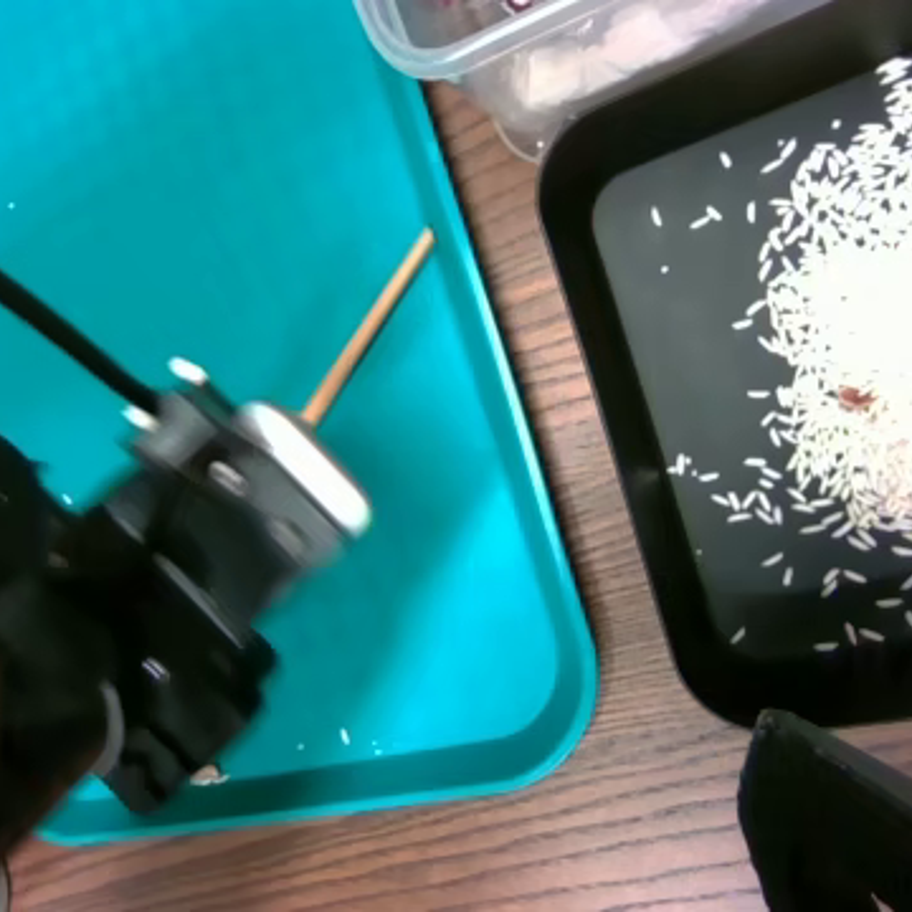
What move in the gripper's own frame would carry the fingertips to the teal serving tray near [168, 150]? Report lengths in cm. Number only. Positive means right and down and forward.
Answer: (-7.7, -4.3, +29.5)
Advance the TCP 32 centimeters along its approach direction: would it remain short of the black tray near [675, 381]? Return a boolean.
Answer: False
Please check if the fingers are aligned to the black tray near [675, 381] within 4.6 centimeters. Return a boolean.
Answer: False
